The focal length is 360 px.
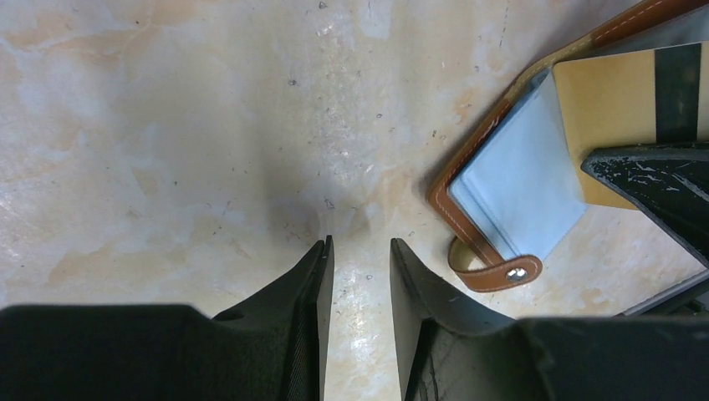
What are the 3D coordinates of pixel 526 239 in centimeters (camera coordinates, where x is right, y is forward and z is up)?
(9.1, 19.8, -2.1)

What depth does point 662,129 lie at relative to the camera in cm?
14.9

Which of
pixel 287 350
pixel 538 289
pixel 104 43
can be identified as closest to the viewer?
pixel 287 350

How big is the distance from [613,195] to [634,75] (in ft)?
0.218

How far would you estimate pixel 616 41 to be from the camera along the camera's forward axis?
0.490 feet

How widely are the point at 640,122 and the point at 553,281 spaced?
13.0 centimetres

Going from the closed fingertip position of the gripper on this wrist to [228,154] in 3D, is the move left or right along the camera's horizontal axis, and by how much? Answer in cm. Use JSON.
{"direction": "left", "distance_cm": 4.5}

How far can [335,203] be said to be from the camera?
14.9 centimetres

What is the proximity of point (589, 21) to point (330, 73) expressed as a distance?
12.9 centimetres

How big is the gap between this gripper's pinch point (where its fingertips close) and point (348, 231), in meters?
0.011

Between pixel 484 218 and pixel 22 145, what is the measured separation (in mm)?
176

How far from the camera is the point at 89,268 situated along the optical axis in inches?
4.69

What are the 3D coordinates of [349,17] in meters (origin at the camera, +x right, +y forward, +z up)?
(-0.004, 0.121, 0.062)

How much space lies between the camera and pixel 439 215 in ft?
0.577

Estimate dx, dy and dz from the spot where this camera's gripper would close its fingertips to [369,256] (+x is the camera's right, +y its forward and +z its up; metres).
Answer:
(0.004, 0.019, -0.006)

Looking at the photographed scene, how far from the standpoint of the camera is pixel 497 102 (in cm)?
16.2

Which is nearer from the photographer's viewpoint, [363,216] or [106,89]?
[106,89]

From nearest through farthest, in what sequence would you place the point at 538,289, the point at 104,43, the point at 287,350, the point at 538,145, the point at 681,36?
the point at 287,350 < the point at 104,43 < the point at 681,36 < the point at 538,145 < the point at 538,289

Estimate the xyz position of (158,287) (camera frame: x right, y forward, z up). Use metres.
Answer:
(-0.074, 0.132, -0.032)

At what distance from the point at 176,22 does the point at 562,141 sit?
17.4 centimetres

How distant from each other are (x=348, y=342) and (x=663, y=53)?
0.600 feet

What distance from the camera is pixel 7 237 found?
106 millimetres

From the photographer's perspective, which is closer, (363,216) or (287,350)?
(287,350)

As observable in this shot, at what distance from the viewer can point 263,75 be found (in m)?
0.118

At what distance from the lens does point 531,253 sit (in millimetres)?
205

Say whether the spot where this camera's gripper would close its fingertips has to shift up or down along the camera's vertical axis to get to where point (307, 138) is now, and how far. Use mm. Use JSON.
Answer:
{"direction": "up", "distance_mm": 42}
